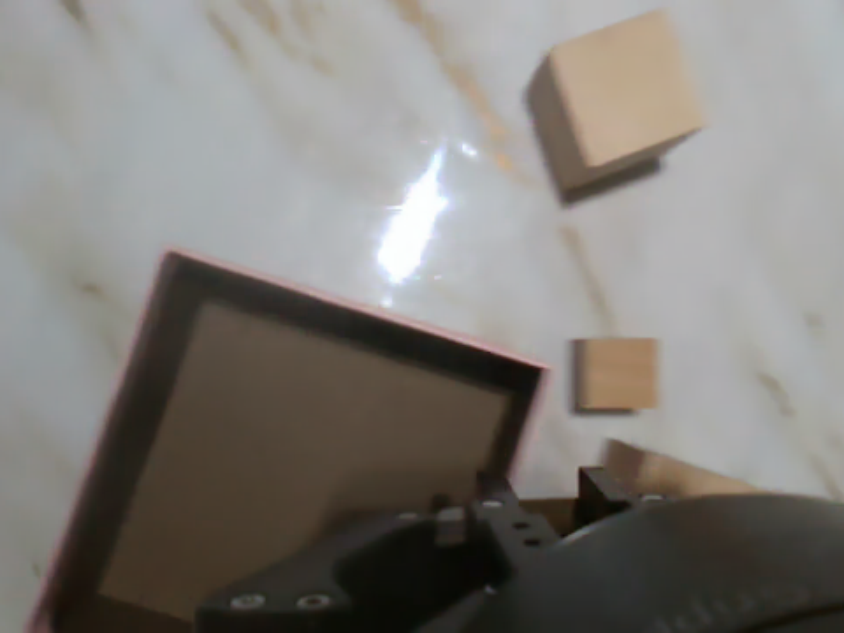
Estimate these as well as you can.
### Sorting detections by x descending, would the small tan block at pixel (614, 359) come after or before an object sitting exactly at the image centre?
before

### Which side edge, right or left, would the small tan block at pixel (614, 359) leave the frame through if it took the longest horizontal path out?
left

